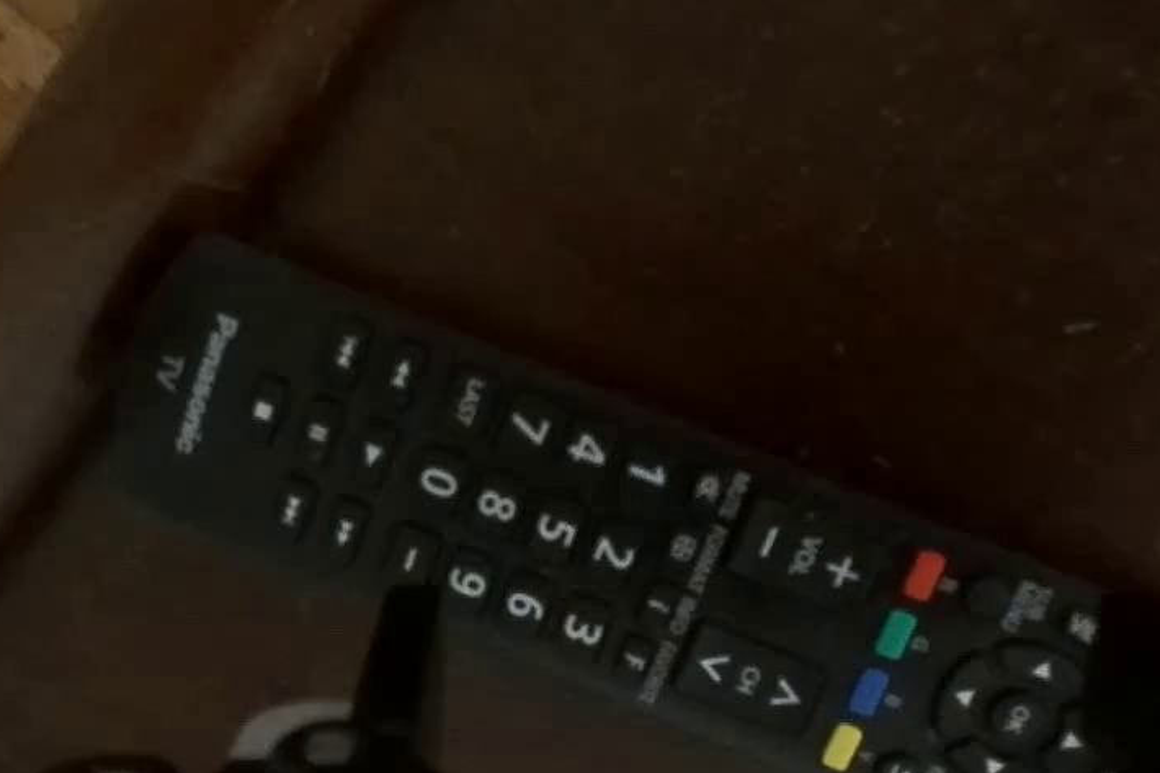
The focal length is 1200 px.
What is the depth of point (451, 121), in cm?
21.7
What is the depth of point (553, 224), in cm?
21.7
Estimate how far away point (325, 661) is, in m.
0.238
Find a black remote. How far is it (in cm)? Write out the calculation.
Location: (791, 616)
Endpoints: (644, 711), (752, 451)
Span in pixels = √((752 − 644)² + (711 − 451)²) = 282 px
Real span ≈ 4.8 cm
Depth = focal length × real span / span in pixels = 1200 × 4.8 / 282 = 20.4 cm
